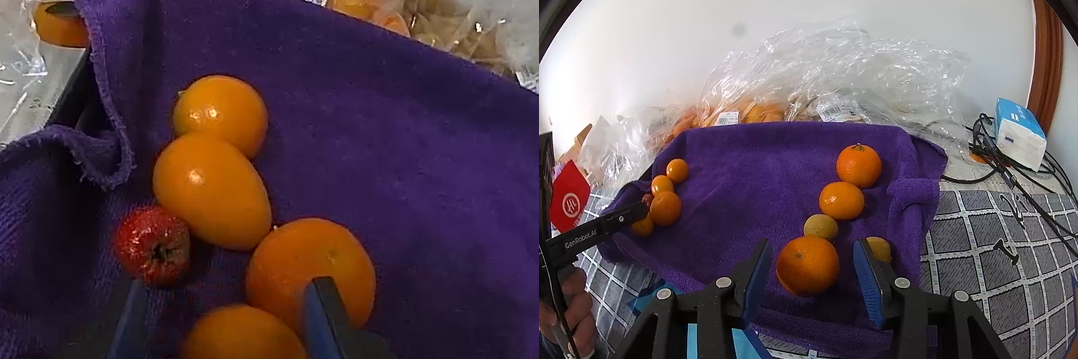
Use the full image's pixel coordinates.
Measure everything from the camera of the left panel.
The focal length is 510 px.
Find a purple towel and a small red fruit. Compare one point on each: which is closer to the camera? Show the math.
Purple towel: pixel (438, 150), depth: about 23.8 cm
Small red fruit: pixel (151, 245), depth: about 13.9 cm
Depths: 13.9 < 23.8
Closer to the camera: small red fruit
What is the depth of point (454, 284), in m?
0.182
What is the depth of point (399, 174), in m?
0.217
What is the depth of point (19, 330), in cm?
10.1
